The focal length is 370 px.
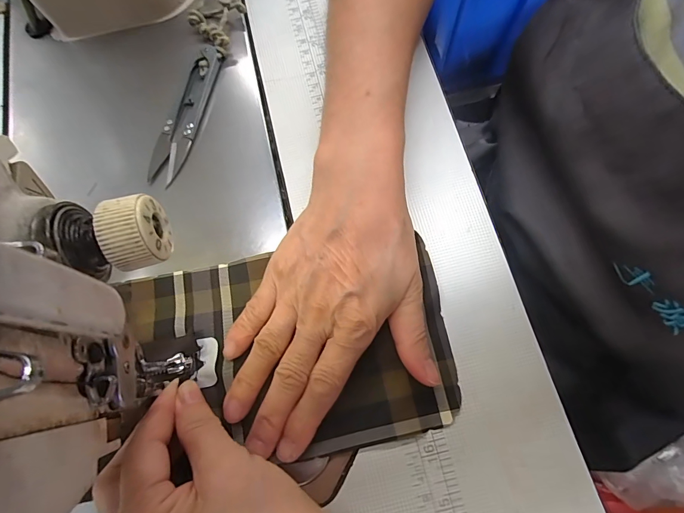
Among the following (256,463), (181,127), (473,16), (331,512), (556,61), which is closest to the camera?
(256,463)

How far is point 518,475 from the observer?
18.9cm

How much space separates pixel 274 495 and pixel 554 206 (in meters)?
0.238

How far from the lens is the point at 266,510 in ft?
0.470

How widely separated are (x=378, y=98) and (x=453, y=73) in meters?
0.397

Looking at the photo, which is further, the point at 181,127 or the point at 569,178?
the point at 181,127

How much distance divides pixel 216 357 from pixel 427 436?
123 millimetres

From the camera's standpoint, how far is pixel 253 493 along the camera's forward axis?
148 millimetres

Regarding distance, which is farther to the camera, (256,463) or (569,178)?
(569,178)

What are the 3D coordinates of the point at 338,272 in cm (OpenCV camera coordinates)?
(-0.2, 0.8, 19.2)

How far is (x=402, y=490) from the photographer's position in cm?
19.1

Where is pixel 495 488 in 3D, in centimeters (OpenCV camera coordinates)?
(7.8, 11.9, 18.9)

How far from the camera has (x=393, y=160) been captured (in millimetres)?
195

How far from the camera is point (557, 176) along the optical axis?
0.757ft

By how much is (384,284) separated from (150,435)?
0.420 ft

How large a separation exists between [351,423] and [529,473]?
3.67 inches

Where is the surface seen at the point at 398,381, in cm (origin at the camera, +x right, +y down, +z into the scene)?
(3.1, 6.9, 20.3)

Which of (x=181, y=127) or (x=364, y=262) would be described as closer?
(x=364, y=262)

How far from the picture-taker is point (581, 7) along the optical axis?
0.198 m

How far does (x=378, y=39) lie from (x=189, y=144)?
5.41 inches

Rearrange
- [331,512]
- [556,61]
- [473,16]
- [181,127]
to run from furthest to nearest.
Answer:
1. [473,16]
2. [181,127]
3. [556,61]
4. [331,512]

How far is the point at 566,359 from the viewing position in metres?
0.332

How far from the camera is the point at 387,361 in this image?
0.679 feet
